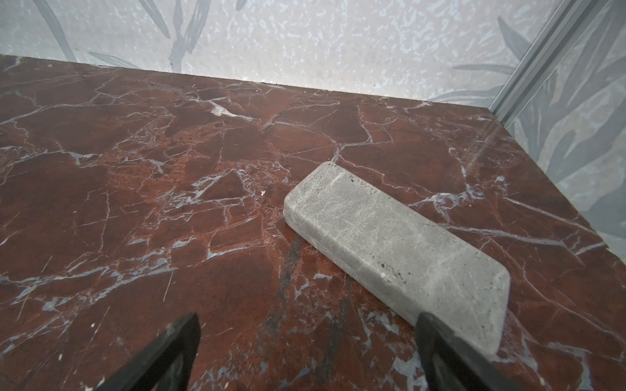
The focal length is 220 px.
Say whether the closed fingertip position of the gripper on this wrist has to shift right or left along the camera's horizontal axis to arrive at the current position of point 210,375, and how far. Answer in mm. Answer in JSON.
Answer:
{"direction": "left", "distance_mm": 56}

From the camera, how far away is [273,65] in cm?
40.0

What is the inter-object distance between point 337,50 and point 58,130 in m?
0.404

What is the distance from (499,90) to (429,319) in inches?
18.90

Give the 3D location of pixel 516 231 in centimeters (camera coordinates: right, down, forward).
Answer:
(21.0, 3.2, 21.9)

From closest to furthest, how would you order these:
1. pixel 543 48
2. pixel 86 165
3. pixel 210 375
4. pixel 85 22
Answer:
pixel 210 375 < pixel 86 165 < pixel 543 48 < pixel 85 22

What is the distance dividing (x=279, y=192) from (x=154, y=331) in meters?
0.142

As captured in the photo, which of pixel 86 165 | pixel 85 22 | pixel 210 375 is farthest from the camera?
pixel 85 22

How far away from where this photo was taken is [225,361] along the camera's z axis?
13.8cm

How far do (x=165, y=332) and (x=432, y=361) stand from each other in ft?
0.328

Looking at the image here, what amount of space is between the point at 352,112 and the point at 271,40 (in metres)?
0.185

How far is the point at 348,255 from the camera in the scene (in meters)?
0.157

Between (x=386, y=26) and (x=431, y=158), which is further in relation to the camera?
(x=386, y=26)

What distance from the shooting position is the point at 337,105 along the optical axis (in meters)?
0.352

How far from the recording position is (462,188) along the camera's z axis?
0.252 m

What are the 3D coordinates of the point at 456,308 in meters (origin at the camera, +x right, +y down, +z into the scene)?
(0.092, 0.063, 0.134)

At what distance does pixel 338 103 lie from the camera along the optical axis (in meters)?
0.356

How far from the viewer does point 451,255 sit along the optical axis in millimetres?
156

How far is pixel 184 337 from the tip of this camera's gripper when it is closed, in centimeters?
4.6

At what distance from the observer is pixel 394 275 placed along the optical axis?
0.473ft

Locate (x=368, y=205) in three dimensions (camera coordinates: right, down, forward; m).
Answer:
(0.052, 0.006, 0.180)

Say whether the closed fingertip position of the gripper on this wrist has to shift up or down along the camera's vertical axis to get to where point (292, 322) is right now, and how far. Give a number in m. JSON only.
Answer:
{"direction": "down", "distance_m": 0.032}

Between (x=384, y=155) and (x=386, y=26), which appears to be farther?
(x=386, y=26)

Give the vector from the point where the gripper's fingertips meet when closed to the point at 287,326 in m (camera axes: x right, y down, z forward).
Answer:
(-0.011, 0.033, 0.058)

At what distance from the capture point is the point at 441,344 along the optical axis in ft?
0.250

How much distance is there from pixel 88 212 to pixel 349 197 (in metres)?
0.234

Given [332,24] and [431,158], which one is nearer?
[431,158]
